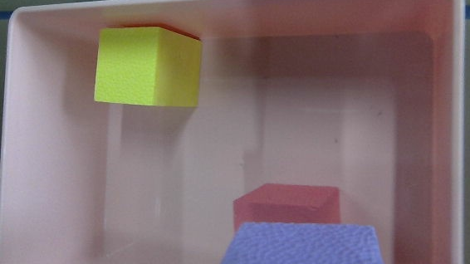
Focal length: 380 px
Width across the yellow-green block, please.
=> 0.084 m
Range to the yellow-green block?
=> 0.299 m
